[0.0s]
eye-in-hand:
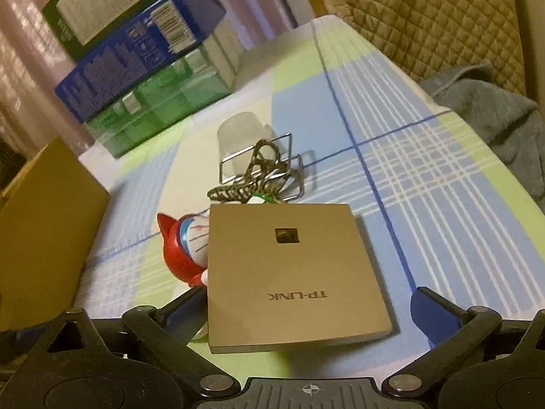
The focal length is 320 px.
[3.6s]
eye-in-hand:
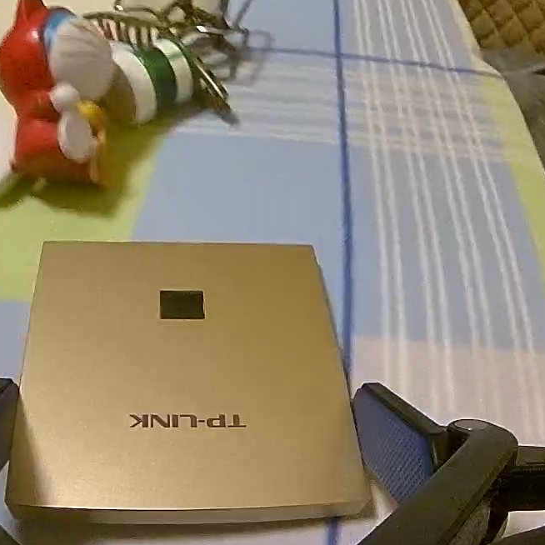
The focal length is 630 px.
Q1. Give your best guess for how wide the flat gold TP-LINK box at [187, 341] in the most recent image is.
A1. 7.7 cm.

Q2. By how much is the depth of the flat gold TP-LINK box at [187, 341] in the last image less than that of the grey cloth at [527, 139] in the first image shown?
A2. 33.3 cm.

